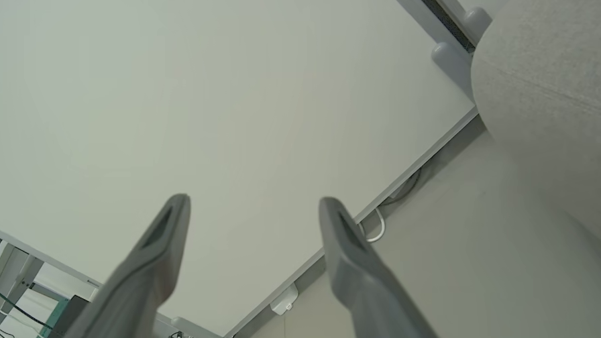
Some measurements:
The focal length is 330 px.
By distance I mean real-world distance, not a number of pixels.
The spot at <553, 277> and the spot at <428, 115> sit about 14.7 in from each other.
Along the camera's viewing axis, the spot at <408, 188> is 34.1 in out.
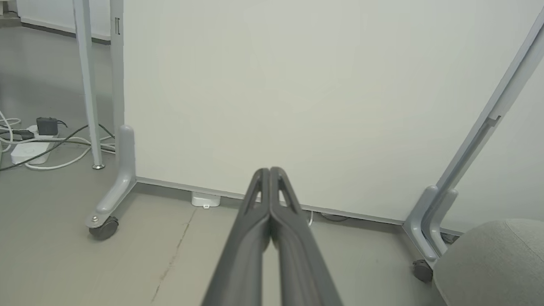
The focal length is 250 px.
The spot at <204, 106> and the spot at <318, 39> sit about 13.1 in from each other.
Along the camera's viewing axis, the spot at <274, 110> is 26.6 in out.
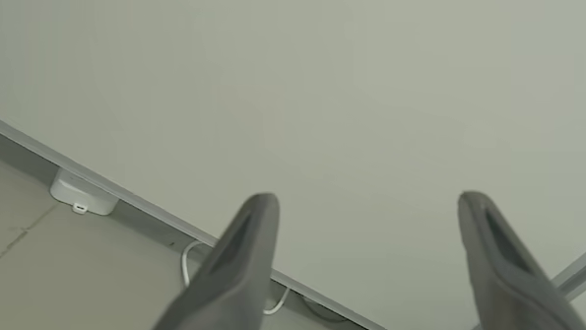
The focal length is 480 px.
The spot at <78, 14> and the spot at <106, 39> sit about 1.7 in from each other.
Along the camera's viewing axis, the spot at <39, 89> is 28.1 in out.
